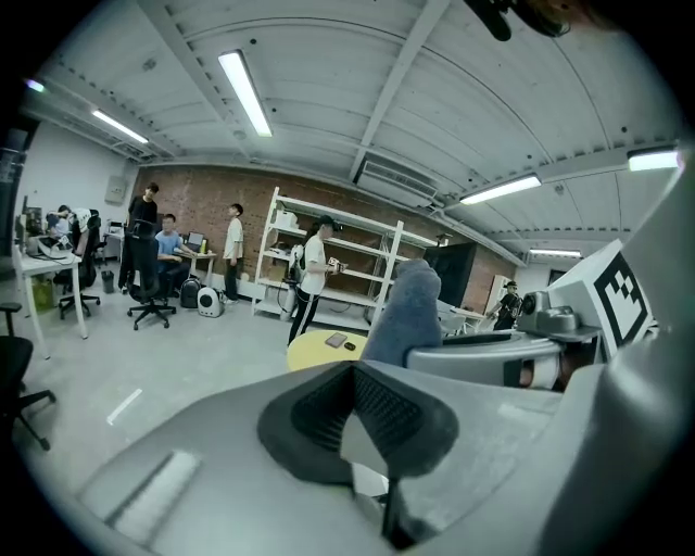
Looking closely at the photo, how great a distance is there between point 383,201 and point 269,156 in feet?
8.000

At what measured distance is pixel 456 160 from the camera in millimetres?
1685

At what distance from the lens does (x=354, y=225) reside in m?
2.928

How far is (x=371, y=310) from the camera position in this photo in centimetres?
306.3

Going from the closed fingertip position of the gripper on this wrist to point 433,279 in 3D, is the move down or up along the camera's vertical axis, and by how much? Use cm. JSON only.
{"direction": "up", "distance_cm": 5.4}

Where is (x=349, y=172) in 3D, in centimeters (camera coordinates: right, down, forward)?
(-1.2, -204.1, 276.4)

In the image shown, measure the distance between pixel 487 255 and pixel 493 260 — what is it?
1.061 ft

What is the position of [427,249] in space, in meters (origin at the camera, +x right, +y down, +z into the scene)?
(1.219, -0.492, 2.423)

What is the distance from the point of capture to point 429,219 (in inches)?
126.11

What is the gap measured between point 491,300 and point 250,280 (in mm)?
5869

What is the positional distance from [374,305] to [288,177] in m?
2.844

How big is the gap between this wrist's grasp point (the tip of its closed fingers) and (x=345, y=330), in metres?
2.823

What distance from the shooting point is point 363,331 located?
2.811 meters

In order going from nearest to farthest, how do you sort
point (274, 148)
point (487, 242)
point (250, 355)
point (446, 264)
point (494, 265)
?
point (250, 355)
point (446, 264)
point (274, 148)
point (487, 242)
point (494, 265)

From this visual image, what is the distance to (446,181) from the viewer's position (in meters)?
2.176

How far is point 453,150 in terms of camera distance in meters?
1.542

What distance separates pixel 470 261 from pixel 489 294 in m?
3.562

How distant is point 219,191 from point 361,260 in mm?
3182

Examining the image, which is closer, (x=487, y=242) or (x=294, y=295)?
(x=294, y=295)

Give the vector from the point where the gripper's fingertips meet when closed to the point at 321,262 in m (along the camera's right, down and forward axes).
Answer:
(-0.286, -0.236, 1.515)

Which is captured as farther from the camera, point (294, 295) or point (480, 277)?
point (480, 277)

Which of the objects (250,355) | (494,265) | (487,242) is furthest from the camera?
(494,265)

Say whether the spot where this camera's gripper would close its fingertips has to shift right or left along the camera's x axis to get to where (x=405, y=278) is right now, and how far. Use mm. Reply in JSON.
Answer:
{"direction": "right", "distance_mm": 44}

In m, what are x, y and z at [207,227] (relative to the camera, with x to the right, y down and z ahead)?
(-2.824, -1.057, 2.594)

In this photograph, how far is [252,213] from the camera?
8.943ft

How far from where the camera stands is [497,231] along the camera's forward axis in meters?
3.148

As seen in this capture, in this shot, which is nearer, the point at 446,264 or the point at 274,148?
the point at 446,264
